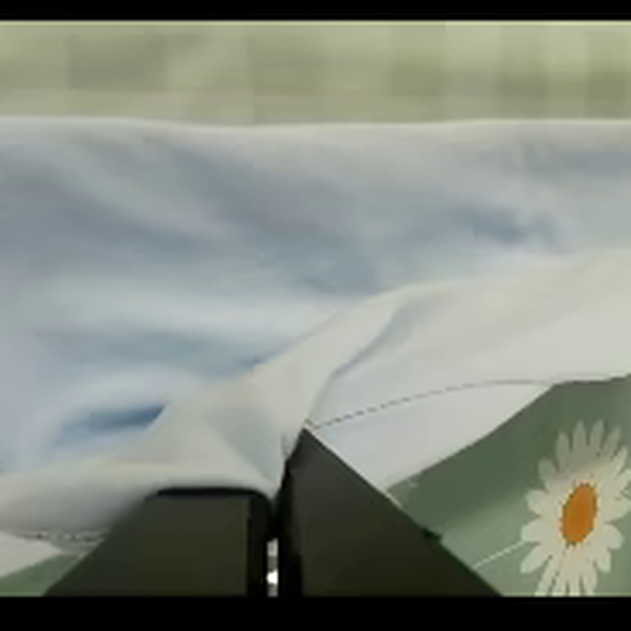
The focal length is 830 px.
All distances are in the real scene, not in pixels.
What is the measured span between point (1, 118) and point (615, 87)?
1.210 ft

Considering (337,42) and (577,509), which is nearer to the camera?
(337,42)

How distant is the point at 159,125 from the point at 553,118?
0.250m

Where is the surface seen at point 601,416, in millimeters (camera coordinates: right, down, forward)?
(181, 64, 530)

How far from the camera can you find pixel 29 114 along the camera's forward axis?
28.4 cm

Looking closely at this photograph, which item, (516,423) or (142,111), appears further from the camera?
(516,423)

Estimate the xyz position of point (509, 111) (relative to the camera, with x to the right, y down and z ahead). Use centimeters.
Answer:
(10.3, -10.8, 44.2)

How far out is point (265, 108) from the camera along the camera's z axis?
34.5 centimetres

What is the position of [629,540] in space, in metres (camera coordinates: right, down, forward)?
(0.213, 0.153, 0.568)

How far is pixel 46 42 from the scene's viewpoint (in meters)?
0.285

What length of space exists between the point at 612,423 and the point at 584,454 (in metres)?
0.033

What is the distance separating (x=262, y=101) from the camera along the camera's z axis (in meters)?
0.344

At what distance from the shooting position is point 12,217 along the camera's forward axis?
0.280m

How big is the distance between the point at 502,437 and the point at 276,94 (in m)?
0.235

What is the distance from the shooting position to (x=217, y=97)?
330 millimetres

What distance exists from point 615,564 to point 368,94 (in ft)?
1.211

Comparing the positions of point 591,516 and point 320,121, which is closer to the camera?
point 320,121

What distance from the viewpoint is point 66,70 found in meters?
0.290

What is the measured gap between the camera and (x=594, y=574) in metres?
0.546

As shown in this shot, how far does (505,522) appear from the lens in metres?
0.478

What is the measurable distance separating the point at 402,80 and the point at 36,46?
177 mm
